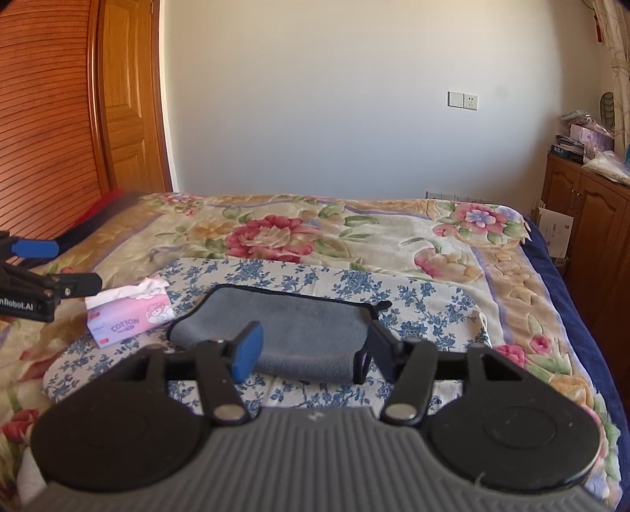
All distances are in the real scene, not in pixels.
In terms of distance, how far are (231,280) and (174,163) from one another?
70.03 inches

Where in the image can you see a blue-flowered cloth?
[425, 303]

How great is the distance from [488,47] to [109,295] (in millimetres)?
1899

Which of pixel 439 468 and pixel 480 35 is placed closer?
pixel 439 468

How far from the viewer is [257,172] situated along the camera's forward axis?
5.966 feet

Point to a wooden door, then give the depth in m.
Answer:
[126, 118], 1.391 m

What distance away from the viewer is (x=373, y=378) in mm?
352

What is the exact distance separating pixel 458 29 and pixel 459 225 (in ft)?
4.034

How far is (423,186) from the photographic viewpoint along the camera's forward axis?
159.7cm

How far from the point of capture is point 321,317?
1.505 feet

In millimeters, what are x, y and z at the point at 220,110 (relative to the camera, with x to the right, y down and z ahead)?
(-624, -957, 1652)

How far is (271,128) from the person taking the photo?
164.9 cm

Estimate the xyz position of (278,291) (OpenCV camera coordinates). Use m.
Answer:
(-0.070, 0.062, 0.531)

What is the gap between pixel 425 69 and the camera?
126.5 cm

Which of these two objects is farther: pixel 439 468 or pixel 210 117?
pixel 210 117

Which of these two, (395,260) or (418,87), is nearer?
(395,260)

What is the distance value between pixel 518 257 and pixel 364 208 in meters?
0.500

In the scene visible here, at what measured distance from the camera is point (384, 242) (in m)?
0.748

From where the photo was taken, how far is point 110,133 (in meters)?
1.292
